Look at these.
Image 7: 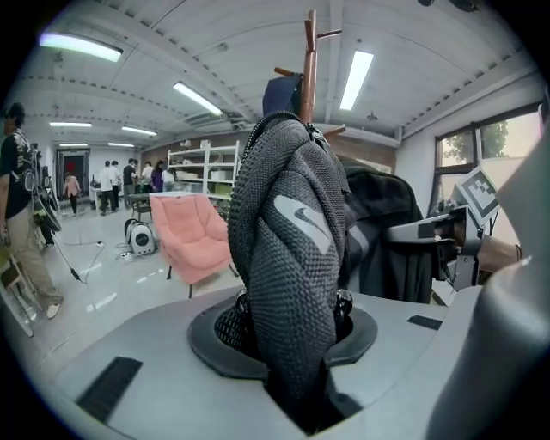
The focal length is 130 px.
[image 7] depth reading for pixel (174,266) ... 0.93 m.
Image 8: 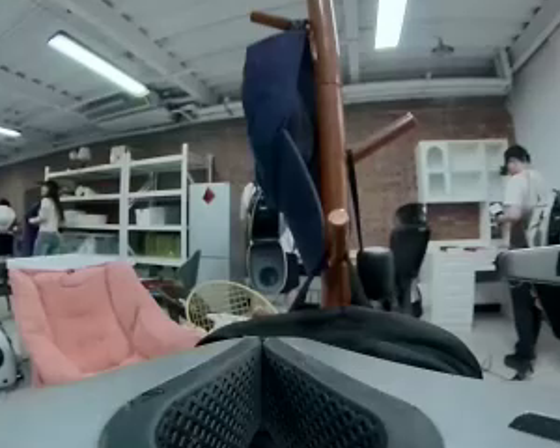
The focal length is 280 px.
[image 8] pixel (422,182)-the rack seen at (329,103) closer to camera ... The rack seen at (329,103).
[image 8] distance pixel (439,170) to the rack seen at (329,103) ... 3.33 m.
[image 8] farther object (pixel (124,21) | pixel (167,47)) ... Pixel (167,47).
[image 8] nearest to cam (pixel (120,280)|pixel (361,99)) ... Pixel (120,280).
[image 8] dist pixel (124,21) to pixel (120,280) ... 2.29 m.
